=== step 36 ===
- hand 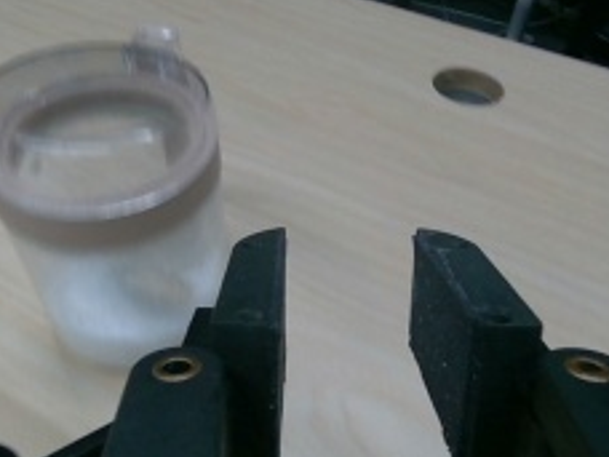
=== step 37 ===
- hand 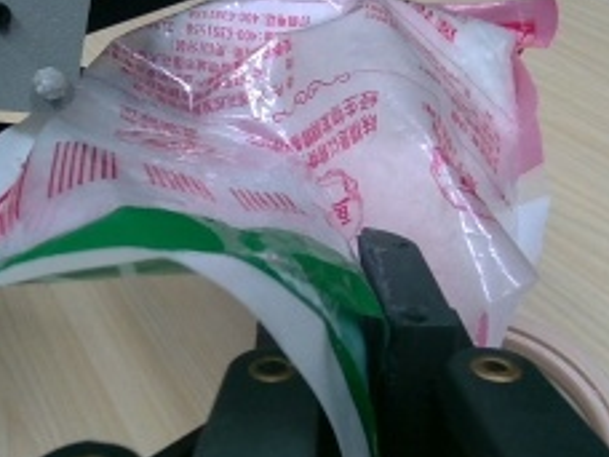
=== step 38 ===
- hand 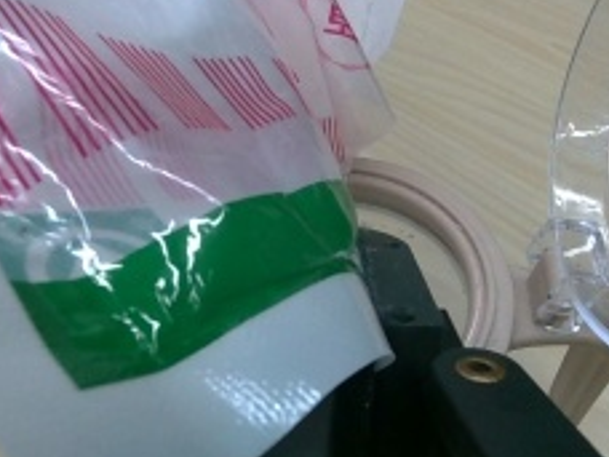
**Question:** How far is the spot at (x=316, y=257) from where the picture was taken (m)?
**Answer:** I'd estimate 0.075 m.

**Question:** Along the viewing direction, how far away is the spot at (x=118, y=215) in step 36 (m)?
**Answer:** Estimated at 0.181 m.

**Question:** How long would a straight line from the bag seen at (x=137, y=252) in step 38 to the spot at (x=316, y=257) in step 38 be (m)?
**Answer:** Roughly 0.023 m in a straight line.

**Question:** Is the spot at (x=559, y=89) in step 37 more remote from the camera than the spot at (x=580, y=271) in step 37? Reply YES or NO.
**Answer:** YES

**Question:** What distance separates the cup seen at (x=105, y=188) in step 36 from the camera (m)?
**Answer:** Roughly 0.178 m.

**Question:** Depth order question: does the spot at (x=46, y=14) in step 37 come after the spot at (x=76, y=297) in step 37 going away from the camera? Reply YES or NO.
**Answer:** NO

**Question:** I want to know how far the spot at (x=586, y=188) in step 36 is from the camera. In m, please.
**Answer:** 0.334 m or so.

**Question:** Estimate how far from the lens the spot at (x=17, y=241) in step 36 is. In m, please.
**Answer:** About 0.193 m.

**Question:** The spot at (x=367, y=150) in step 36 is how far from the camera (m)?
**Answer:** Roughly 0.348 m from the viewpoint.

